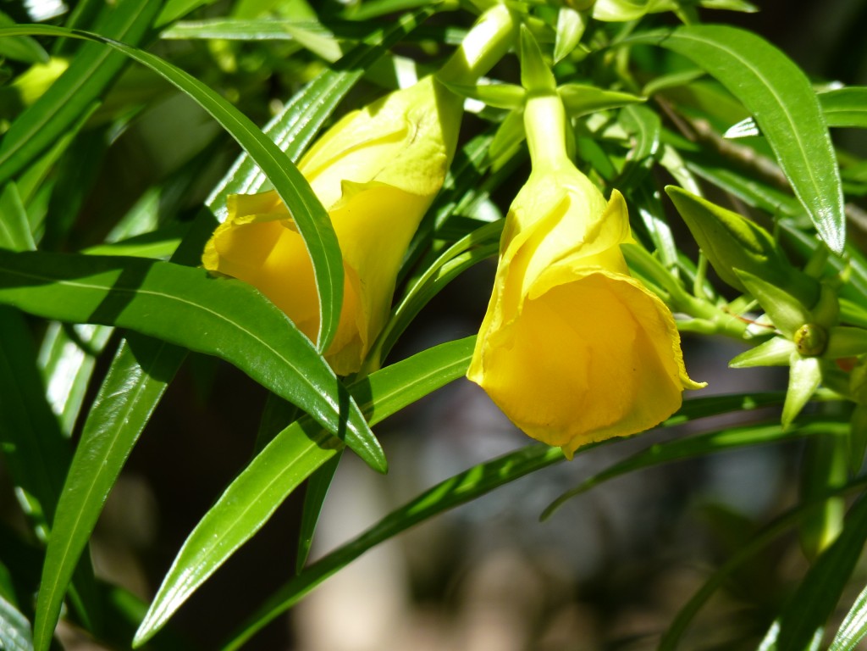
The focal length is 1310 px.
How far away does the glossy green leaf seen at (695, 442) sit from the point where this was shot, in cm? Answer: 26.9
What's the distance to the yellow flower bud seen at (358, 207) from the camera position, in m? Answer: 0.211
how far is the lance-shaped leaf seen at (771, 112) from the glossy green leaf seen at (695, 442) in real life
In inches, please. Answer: 3.2
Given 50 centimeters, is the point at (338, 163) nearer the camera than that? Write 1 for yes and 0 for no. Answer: 1
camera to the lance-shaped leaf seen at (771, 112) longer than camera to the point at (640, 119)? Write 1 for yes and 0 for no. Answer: 0
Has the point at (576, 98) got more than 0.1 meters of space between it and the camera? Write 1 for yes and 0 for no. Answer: 1
